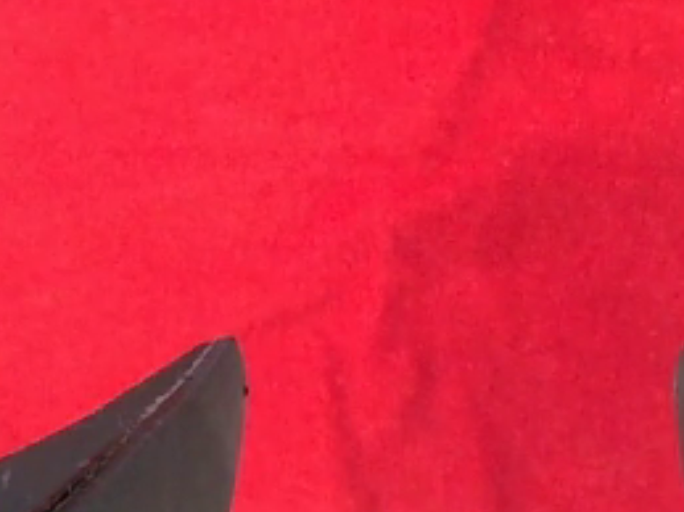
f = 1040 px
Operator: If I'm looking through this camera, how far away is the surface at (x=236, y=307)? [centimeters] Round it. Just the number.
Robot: 28
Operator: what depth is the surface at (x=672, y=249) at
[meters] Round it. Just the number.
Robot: 0.24
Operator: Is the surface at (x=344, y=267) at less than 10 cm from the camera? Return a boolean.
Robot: false
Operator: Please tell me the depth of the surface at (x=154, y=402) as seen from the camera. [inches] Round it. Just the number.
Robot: 5
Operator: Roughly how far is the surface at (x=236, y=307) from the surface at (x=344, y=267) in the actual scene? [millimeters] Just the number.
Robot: 33
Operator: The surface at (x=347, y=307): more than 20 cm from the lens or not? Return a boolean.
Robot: true
